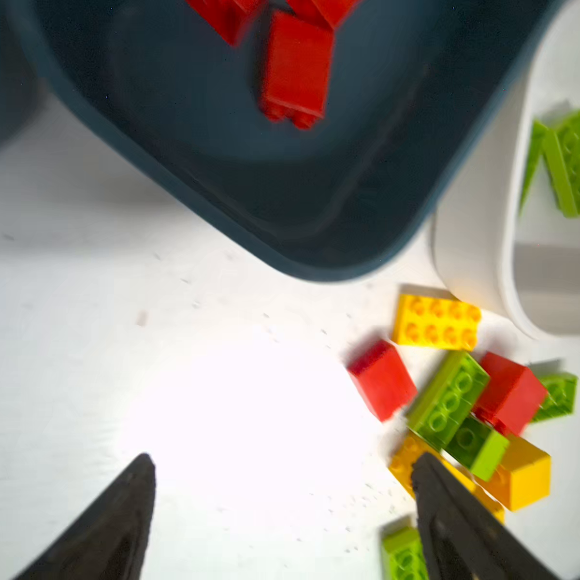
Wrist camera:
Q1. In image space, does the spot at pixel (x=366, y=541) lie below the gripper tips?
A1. Yes.

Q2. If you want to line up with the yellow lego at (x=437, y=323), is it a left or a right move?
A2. Right.

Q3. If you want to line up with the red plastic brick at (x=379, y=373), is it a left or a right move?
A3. Right.

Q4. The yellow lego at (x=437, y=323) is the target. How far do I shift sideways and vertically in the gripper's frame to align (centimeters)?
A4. 10.8 centimeters right, 3.5 centimeters down.

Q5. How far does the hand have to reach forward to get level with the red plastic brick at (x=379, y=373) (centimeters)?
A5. 9.9 centimeters.

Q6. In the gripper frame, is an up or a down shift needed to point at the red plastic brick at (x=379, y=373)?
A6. Down.

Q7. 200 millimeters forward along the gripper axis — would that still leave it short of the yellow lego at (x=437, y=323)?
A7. No.

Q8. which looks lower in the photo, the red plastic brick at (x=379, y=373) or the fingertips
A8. The fingertips.

